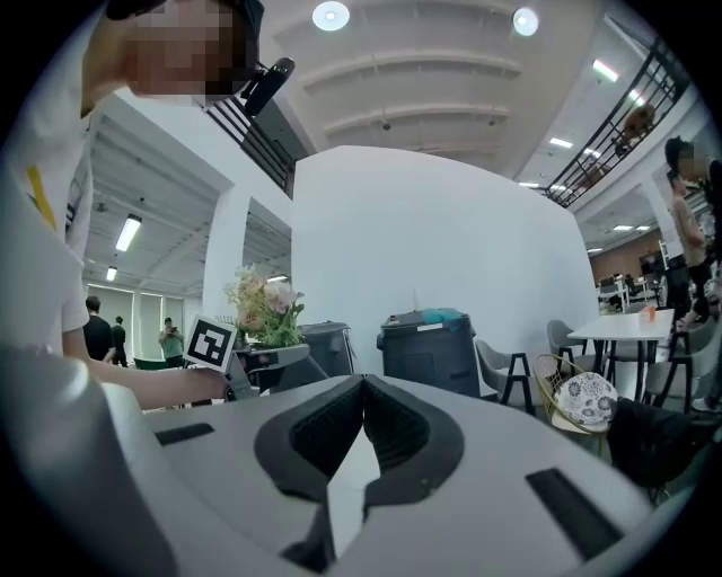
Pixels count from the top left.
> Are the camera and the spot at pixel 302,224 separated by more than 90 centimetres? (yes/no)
yes
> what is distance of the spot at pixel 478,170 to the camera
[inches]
65.8 inches
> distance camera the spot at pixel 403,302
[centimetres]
165.3 centimetres
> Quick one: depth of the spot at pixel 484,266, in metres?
1.549 metres
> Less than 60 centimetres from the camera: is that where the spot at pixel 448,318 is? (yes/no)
no
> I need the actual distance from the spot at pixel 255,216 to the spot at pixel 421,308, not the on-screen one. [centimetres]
197.4 centimetres
